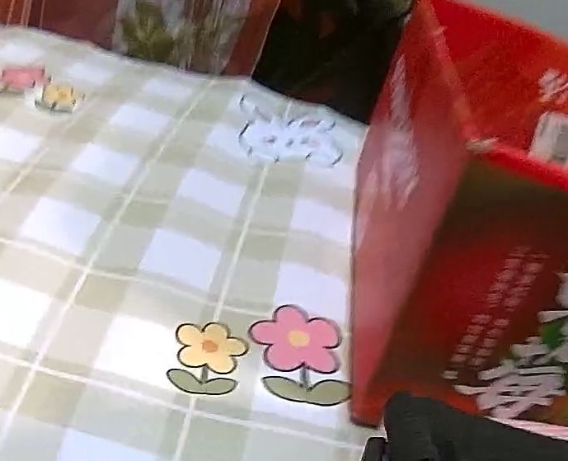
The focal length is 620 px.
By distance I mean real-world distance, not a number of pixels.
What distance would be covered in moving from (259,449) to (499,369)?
9.5cm

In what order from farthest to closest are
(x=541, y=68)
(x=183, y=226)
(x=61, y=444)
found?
1. (x=541, y=68)
2. (x=183, y=226)
3. (x=61, y=444)

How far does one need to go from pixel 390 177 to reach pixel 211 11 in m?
0.628

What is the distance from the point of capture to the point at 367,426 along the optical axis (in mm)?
240

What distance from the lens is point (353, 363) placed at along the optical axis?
0.254 m

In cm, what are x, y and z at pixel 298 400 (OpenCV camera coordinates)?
(0.5, 6.9, 24.5)

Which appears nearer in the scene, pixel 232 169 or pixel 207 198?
pixel 207 198

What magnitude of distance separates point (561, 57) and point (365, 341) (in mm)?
241

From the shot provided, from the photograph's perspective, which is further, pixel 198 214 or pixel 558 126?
pixel 558 126

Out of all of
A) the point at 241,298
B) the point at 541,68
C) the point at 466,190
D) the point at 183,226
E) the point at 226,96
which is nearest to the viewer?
the point at 466,190

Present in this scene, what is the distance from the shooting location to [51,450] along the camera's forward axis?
0.660 feet

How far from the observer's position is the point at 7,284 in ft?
0.847

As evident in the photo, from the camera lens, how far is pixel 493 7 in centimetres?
117.8

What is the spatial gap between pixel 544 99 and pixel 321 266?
19.1 cm

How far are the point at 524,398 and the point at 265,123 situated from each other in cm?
28.4

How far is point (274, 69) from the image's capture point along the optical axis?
1128mm

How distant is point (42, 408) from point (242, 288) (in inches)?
4.49

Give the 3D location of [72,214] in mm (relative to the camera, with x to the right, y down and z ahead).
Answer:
(-110, -11, 307)

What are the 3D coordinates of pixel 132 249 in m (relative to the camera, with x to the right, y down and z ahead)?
(-0.075, 0.008, 0.296)

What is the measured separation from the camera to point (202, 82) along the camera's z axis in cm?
48.1

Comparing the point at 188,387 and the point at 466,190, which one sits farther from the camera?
the point at 188,387

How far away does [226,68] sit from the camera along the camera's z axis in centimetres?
93.5

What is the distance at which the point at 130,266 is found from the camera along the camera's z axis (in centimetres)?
28.7
